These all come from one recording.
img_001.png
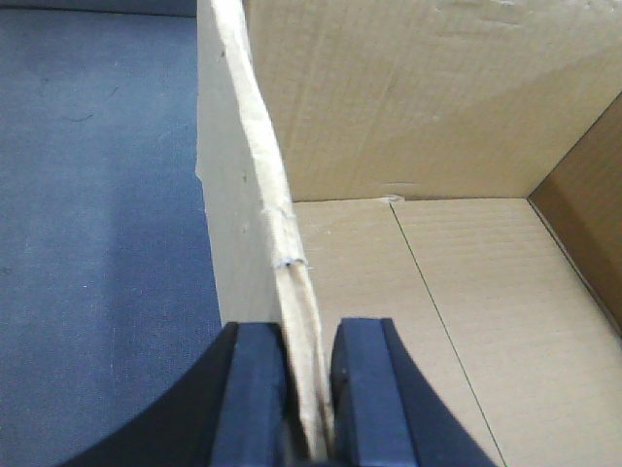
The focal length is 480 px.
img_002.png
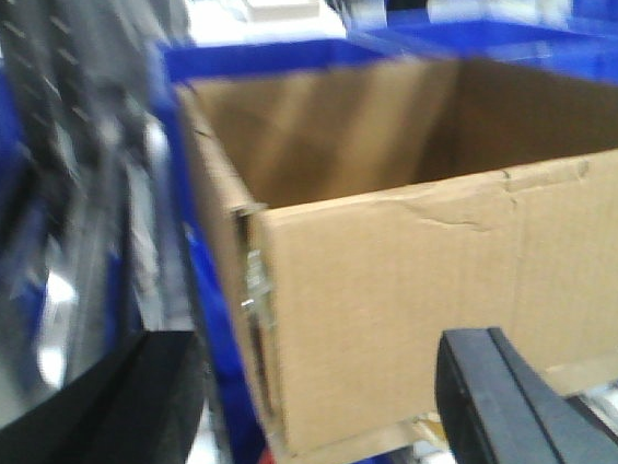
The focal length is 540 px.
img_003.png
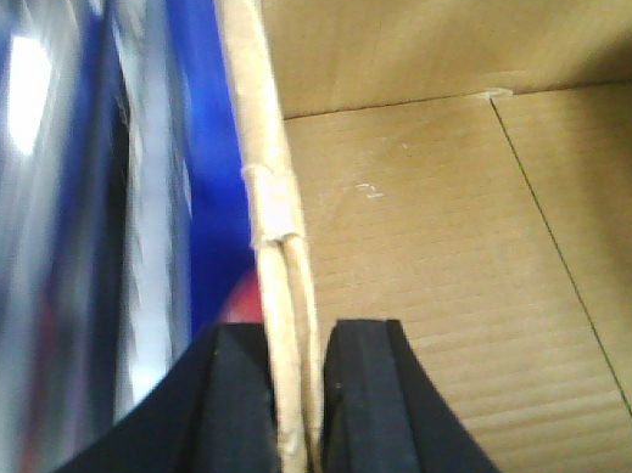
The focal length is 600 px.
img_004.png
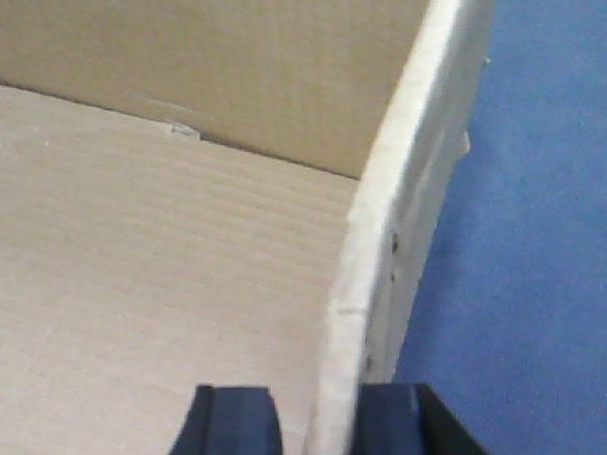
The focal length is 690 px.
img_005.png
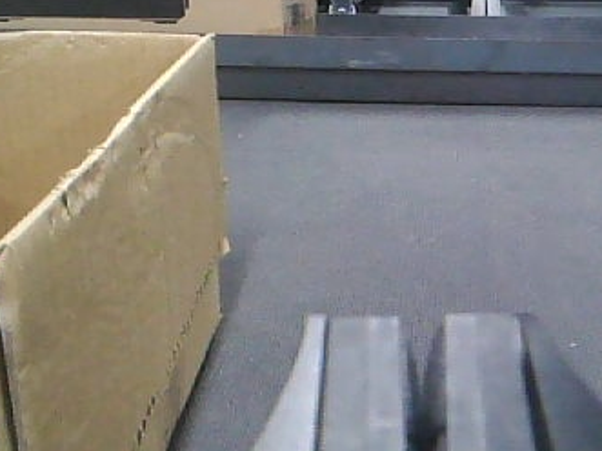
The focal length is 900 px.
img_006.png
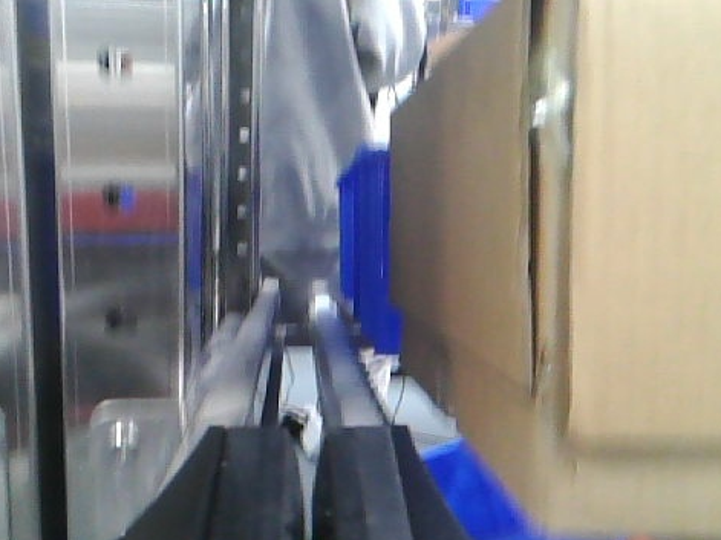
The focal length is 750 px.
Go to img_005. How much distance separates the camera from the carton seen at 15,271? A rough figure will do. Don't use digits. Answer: twenty-nine centimetres
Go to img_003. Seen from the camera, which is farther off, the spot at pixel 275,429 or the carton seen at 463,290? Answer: the carton seen at 463,290
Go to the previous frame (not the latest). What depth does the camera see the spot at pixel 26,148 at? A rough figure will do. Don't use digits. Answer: sixty-one centimetres
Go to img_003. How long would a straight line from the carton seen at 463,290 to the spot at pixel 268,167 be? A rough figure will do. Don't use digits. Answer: twenty-three centimetres
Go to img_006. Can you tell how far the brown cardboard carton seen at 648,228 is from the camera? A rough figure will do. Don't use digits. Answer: twenty-five centimetres
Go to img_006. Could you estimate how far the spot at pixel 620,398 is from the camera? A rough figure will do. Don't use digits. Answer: twenty-six centimetres
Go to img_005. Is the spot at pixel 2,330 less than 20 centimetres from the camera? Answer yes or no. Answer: no
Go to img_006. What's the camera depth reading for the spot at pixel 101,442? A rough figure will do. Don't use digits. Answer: twenty-nine centimetres
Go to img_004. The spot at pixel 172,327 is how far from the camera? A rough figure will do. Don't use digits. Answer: thirty centimetres
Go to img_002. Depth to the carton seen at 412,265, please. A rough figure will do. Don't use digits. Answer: twenty-six centimetres
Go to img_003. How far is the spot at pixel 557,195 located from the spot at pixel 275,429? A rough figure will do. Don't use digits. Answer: thirty centimetres
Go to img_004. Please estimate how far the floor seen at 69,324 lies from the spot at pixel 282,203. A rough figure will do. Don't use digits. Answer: eleven centimetres
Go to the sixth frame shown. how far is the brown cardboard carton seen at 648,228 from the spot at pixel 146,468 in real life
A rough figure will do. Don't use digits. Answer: twenty centimetres
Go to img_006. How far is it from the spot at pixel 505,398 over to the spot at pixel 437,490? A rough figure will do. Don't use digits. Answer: twenty-two centimetres
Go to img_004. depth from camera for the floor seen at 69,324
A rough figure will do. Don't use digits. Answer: thirty centimetres
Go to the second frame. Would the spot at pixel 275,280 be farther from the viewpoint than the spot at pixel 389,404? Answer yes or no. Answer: no
